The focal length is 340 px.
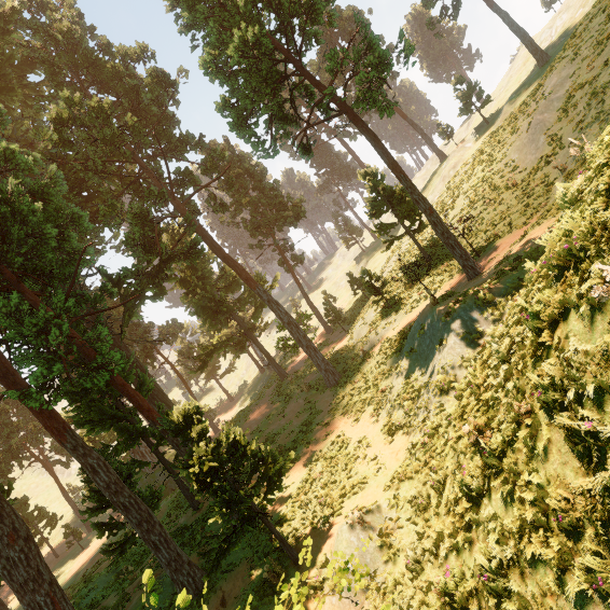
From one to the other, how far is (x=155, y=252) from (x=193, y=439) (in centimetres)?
1505

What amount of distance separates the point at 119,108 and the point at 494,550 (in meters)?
34.1

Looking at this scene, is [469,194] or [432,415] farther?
[469,194]

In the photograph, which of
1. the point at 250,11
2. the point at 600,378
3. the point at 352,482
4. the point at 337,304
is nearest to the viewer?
the point at 600,378

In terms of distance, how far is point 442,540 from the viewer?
754 cm

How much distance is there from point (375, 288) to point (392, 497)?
686 inches

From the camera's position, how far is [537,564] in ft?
15.9

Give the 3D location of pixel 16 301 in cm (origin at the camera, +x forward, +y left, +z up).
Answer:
(1096, 895, 9)

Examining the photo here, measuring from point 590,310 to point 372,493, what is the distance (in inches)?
359

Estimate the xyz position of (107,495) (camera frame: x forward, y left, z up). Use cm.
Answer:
(1224, 701, -679)

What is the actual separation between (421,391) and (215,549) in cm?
853

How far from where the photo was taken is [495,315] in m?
11.8

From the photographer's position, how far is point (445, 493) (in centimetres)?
823

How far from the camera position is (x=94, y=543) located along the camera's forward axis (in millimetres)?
37003

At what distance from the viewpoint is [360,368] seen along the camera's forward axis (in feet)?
69.5

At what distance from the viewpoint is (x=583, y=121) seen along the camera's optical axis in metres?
18.5

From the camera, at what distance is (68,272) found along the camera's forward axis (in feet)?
53.5

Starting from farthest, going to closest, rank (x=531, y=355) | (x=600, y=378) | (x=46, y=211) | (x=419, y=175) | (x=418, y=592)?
(x=419, y=175) > (x=46, y=211) > (x=418, y=592) > (x=531, y=355) > (x=600, y=378)

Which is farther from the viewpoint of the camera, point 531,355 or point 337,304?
point 337,304

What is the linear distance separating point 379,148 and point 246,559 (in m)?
18.4

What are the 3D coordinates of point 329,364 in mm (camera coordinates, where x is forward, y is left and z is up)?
(24686, -1797, -4364)

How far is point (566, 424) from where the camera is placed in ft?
13.7

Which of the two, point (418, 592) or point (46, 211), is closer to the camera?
point (418, 592)
